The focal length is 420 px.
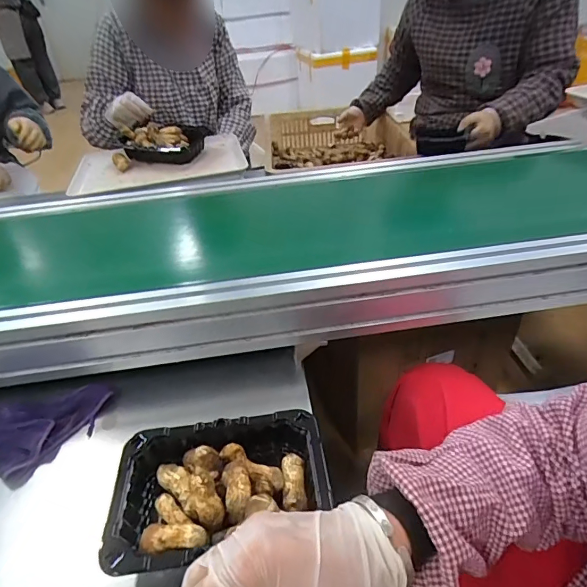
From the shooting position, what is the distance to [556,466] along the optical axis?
31.5 cm

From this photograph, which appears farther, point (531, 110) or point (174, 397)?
point (531, 110)

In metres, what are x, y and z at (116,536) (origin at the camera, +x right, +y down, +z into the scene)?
(-0.142, 0.195, 0.335)

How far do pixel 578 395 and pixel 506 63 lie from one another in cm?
93.5

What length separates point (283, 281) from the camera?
0.46m

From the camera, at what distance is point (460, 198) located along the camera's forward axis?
74.1 cm

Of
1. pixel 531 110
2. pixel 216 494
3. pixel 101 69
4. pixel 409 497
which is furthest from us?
pixel 101 69

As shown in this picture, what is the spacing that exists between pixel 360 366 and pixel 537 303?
48.7cm

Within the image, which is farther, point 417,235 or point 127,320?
point 417,235

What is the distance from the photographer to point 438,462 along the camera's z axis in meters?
0.32

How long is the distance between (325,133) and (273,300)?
1.16 m

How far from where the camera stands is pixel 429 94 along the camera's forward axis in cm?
114.2

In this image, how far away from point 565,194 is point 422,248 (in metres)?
0.26

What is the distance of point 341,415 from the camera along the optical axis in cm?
94.7

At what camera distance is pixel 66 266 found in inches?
28.18

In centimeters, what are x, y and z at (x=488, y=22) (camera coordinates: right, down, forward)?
(42.6, -59.2, 91.3)

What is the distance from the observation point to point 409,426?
48.9 cm

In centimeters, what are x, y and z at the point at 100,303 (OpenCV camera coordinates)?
(-20.5, 1.1, 44.5)

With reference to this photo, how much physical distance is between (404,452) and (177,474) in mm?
212

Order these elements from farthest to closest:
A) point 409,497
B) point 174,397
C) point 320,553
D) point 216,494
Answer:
point 174,397
point 216,494
point 409,497
point 320,553

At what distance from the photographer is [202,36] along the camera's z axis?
1.06 m

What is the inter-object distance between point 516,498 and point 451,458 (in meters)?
0.05

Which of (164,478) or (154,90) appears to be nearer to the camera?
(164,478)
